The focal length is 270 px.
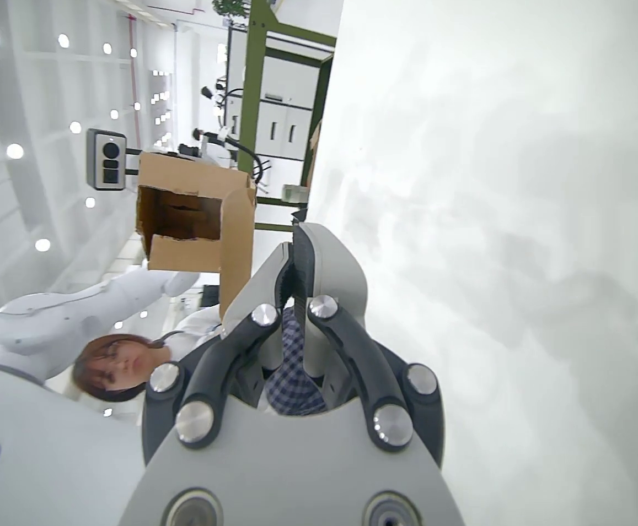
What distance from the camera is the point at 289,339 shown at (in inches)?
26.24

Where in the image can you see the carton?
[180, 253]

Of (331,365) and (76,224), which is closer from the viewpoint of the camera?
(331,365)

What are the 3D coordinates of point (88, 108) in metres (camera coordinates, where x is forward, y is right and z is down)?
(4.036, -4.125, -2.734)

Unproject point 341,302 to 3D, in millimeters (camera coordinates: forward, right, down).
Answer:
(97, 7, 14)

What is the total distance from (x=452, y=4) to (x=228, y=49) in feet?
5.412

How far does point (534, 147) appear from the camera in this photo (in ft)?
0.556

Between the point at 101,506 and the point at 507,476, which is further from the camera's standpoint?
the point at 101,506

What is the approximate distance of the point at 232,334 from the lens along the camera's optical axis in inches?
3.15

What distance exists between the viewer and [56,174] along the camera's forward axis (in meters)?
3.648

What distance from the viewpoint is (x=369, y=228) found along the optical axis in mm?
394

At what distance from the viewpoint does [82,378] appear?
2.079 ft

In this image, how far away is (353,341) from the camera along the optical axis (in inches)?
3.06

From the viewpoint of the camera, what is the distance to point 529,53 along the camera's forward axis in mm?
163

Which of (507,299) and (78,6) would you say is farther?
(78,6)

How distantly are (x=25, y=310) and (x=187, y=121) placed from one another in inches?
259.87

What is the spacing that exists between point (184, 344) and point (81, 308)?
1.423 feet

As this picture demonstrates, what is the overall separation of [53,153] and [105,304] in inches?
203.02
